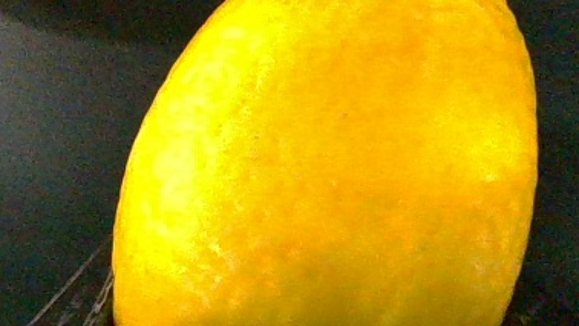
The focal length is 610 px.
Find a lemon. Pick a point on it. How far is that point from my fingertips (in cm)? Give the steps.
Where the fingertips would meet: at (285, 251), depth ~ 10.0 cm
Lemon: at (331, 179), depth ~ 6.4 cm
Forward = object depth - fingertip depth = 6.4 - 10.0 = -3.6 cm
Right of the fingertips ~ 0.2 cm
Down from the fingertips ~ -1.6 cm
Distance = sqrt(forward**2 + right**2 + down**2) = sqrt((-3.6)**2 + 0.2**2 + (-1.6)**2) = 3.9 cm
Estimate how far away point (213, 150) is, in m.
0.067
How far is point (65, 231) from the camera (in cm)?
13.1
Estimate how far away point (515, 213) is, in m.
0.069
